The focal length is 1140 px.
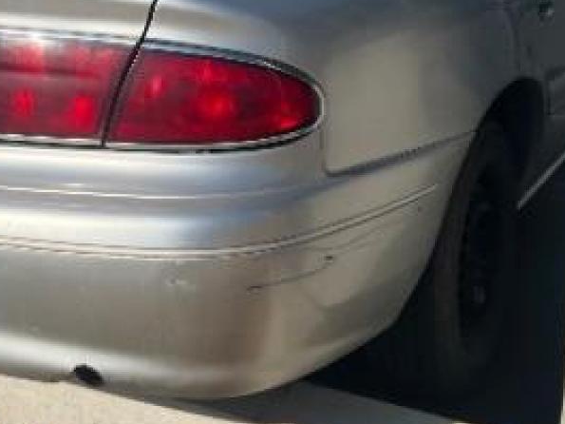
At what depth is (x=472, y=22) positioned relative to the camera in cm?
275

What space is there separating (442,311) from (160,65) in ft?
3.50

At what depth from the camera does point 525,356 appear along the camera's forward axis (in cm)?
352

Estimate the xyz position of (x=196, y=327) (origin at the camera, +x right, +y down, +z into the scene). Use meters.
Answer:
(-0.15, 0.20, 2.04)

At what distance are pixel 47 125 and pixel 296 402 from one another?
2.83 ft

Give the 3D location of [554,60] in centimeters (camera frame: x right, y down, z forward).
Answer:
(79, -45, 345)

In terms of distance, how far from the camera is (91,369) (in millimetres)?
2137

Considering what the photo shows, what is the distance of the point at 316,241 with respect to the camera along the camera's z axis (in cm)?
211

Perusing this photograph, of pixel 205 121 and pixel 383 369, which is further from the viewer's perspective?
pixel 383 369

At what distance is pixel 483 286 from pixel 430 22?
961mm

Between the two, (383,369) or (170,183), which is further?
(383,369)

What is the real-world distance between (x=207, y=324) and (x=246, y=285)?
101 millimetres

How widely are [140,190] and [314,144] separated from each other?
330mm

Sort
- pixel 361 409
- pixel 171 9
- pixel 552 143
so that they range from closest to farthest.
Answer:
pixel 171 9
pixel 361 409
pixel 552 143

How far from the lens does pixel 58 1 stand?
81.3 inches

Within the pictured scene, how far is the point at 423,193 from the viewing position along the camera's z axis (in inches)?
96.9

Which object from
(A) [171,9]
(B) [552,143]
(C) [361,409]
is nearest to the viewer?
(A) [171,9]

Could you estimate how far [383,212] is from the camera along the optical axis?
2291 millimetres

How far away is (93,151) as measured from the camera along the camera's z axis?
2090 mm

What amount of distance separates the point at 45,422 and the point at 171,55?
114 cm

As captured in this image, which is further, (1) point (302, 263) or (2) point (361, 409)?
(2) point (361, 409)

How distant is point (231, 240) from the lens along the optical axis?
1.99 m

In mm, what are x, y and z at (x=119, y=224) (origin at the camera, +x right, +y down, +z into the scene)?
(-288, 23, 2016)
